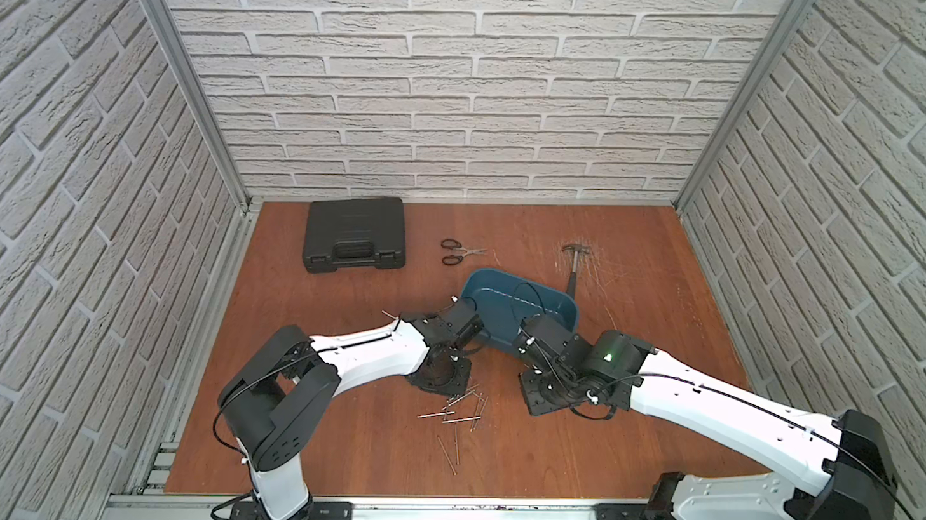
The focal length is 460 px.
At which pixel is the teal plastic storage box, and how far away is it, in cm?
(504, 301), 104.1 cm
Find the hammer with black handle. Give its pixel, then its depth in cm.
(577, 250), 112.2 cm
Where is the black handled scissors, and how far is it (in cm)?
(450, 259), 111.1 cm
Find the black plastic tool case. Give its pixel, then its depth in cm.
(341, 232), 110.5 cm
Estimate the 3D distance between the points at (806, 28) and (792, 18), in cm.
3.1
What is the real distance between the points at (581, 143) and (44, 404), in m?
1.13
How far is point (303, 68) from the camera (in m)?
0.98
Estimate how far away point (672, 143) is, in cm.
112.8
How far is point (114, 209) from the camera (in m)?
0.78
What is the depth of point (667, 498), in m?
0.66
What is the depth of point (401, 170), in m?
1.20
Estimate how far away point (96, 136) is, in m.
0.73
